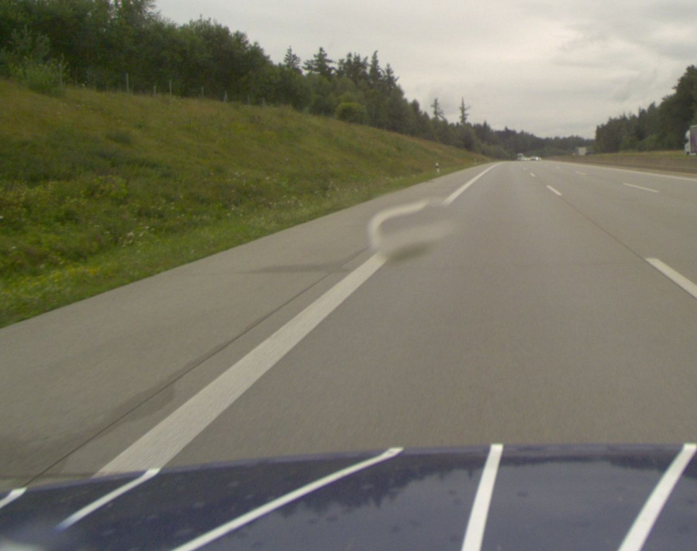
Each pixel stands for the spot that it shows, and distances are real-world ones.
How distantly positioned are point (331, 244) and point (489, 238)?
119 inches

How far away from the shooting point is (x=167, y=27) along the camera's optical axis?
58.7 meters

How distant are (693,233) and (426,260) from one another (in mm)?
5124

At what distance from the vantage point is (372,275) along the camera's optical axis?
8440 millimetres

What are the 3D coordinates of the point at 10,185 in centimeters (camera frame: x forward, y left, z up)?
(1531, 736, 224)

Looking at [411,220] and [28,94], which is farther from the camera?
[28,94]

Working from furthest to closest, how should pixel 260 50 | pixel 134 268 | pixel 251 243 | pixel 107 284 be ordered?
pixel 260 50
pixel 251 243
pixel 134 268
pixel 107 284

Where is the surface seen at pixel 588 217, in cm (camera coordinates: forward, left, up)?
(1291, -575, 126)

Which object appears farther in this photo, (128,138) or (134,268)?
(128,138)

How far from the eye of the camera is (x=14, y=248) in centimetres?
1227

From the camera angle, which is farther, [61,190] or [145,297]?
[61,190]

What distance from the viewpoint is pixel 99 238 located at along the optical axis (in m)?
13.5

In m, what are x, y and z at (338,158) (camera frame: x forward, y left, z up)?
(41.74, 0.50, 8.32)

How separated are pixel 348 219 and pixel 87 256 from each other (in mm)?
5899

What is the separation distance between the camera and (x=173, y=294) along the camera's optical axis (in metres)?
8.37

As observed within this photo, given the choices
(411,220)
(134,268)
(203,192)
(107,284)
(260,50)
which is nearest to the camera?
(107,284)

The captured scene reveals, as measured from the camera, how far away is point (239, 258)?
35.6ft

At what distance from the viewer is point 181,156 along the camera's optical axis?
81.6ft

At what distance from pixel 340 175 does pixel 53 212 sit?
21273mm

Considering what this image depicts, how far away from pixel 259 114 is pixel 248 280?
42.0 m

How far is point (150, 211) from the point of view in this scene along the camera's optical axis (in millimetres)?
16481

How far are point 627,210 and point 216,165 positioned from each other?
56.1 feet

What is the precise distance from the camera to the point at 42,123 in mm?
22311
